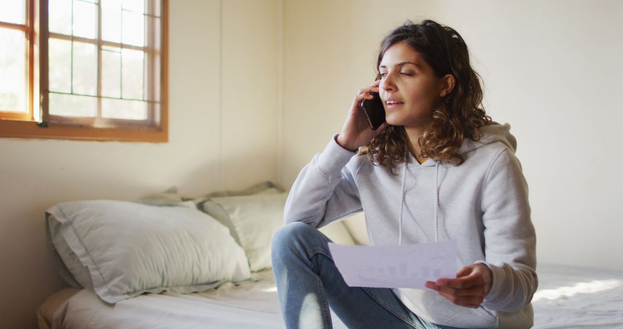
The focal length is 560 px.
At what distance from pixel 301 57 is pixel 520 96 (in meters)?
1.26

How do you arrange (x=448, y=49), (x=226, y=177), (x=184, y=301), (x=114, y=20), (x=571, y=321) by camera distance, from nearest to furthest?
1. (x=448, y=49)
2. (x=571, y=321)
3. (x=184, y=301)
4. (x=114, y=20)
5. (x=226, y=177)

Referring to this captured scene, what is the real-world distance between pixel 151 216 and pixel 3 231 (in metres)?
0.53

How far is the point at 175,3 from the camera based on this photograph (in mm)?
2680

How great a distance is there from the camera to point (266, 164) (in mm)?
3230

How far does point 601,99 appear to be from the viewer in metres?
2.29

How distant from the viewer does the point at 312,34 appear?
3.16 meters

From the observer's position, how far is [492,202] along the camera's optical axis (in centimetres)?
113

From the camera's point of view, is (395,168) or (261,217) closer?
(395,168)

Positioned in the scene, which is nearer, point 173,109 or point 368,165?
point 368,165

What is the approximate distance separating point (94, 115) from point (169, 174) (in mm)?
448

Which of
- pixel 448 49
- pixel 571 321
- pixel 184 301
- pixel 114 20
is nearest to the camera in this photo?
pixel 448 49

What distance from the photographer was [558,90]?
2384mm

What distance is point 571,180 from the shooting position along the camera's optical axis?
7.80 feet

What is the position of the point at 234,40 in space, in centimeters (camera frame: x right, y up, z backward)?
(-41, 66, -300)

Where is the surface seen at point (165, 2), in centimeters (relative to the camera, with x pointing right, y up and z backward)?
(-68, 76, -262)

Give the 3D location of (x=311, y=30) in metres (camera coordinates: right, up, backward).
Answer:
(0.00, 0.76, -3.17)

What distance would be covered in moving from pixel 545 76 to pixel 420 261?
5.86 ft

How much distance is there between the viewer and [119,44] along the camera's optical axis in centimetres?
246

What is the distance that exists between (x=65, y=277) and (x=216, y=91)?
121 centimetres

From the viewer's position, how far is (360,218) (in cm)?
299

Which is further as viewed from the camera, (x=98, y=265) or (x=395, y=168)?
(x=98, y=265)

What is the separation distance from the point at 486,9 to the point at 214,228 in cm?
155
